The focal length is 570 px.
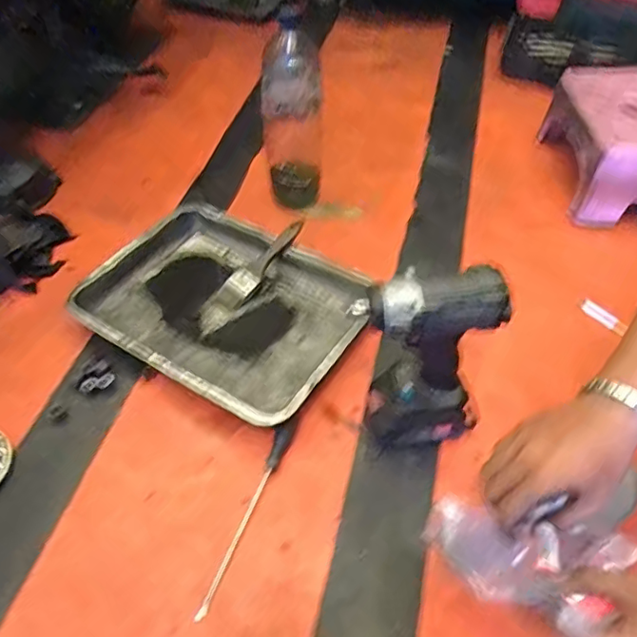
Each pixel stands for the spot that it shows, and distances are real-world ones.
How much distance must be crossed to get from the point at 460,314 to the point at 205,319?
1.383ft

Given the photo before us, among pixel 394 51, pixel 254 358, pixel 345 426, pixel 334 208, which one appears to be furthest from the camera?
pixel 394 51

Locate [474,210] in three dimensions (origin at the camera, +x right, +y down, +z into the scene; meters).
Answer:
(0.284, -0.196, 1.036)

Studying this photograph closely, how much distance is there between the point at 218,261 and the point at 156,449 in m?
0.352

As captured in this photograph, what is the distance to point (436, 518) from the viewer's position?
515 millimetres

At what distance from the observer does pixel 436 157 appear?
1149 mm

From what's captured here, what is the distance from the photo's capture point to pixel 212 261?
0.940m

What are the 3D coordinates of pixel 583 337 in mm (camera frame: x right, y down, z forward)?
(400, 28, 861)

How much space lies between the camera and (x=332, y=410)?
29.28 inches

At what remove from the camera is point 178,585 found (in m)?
0.606

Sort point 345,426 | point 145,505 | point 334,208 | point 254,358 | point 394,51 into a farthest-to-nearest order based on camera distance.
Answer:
point 394,51
point 334,208
point 254,358
point 345,426
point 145,505

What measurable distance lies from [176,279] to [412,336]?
0.486 meters

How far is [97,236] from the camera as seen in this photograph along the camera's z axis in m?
0.988

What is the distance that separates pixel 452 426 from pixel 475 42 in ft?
4.316

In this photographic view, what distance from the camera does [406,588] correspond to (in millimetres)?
615

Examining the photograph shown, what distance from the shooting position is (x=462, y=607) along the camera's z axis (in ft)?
1.886

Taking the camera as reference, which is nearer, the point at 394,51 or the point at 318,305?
the point at 318,305

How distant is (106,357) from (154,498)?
8.40 inches

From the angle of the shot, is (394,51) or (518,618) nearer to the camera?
(518,618)

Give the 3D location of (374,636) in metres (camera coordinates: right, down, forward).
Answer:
(0.056, 0.321, 0.575)

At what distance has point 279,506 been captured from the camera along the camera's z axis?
2.179 ft

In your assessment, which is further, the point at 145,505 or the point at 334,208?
the point at 334,208

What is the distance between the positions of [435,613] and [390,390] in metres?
0.240
